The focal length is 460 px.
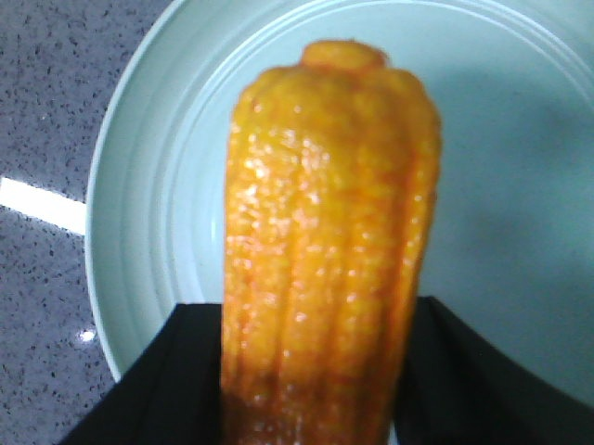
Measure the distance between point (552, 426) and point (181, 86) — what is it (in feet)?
0.515

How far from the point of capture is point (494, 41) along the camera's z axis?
0.459ft

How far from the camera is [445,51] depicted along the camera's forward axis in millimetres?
146

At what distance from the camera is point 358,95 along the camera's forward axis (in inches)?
3.21

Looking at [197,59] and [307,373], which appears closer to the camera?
[307,373]

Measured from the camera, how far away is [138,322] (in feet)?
0.571

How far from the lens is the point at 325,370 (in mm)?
84

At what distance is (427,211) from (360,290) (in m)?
0.019

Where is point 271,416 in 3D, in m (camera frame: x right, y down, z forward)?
(-0.004, 0.039, 0.087)

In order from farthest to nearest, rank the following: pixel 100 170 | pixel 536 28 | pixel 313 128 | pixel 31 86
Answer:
pixel 31 86
pixel 100 170
pixel 536 28
pixel 313 128

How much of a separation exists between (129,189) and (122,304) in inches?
1.73

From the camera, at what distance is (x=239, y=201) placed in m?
0.085

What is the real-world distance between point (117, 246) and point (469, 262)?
0.417 ft

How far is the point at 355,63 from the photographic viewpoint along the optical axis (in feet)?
0.282

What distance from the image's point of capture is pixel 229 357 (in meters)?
0.088

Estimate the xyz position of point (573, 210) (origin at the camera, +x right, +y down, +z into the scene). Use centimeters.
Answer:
(8.2, 0.0, 13.5)

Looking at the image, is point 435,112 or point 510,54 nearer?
point 435,112

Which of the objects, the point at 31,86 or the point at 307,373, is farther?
the point at 31,86

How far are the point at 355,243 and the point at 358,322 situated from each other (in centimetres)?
1.5

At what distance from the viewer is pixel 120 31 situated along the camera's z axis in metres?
0.205

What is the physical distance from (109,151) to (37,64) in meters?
0.090

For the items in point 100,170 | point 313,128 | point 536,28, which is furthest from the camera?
point 100,170

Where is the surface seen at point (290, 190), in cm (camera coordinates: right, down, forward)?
(-0.1, -0.4, 8.2)
